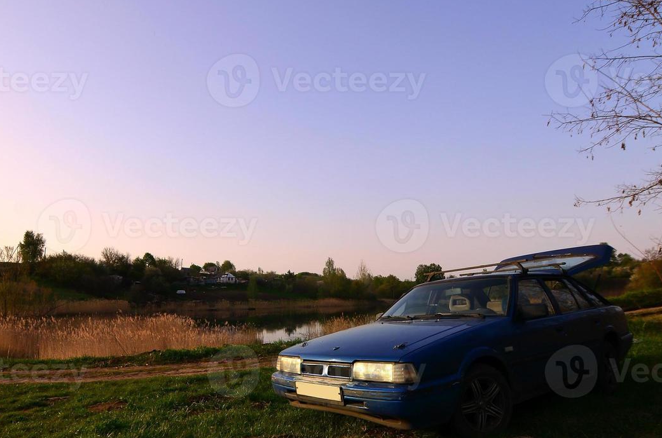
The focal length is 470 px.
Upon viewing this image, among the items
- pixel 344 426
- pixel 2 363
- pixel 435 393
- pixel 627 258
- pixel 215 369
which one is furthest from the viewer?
pixel 2 363

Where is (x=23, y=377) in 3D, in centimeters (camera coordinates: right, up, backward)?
(-729, -377, -1018)

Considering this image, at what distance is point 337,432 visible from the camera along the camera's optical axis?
462 cm

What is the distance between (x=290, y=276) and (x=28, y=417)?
69.9 meters

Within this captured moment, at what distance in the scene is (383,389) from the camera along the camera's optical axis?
4.02m

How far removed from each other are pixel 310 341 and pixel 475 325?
1813 mm

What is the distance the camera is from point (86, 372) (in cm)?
1094

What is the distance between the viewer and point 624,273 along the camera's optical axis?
54.6ft

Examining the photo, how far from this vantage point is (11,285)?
21.0 meters

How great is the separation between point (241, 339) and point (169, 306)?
36.3m

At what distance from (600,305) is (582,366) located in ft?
3.92

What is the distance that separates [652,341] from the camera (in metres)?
9.64

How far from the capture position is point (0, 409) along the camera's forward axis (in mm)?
7103

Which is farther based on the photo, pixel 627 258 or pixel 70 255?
pixel 70 255

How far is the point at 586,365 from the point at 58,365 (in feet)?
40.4

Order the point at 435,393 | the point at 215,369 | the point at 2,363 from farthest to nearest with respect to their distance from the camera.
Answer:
the point at 2,363 → the point at 215,369 → the point at 435,393

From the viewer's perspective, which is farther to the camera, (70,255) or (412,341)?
(70,255)

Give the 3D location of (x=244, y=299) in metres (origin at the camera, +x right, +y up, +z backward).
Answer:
(-10.94, -10.21, -57.39)

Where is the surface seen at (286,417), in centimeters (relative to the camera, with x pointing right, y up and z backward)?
(-53, -233, -533)

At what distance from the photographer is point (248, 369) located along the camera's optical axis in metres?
9.54

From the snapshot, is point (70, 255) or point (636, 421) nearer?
point (636, 421)

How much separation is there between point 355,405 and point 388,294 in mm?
53818

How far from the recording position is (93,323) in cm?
1746
